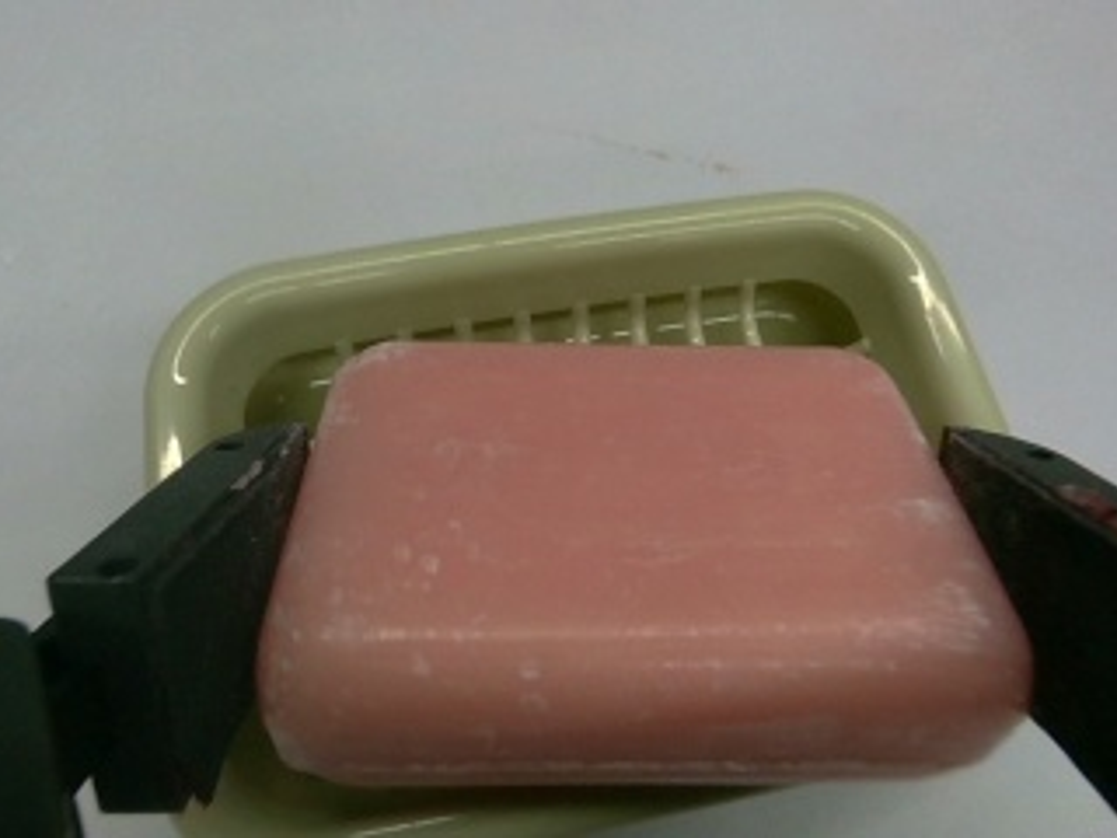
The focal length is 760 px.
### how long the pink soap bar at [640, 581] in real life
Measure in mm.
69 mm.

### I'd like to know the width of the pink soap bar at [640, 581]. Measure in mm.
47 mm.

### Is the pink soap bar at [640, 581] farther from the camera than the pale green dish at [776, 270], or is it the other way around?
The pale green dish.

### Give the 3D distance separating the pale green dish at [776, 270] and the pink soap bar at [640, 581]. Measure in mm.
76 mm.

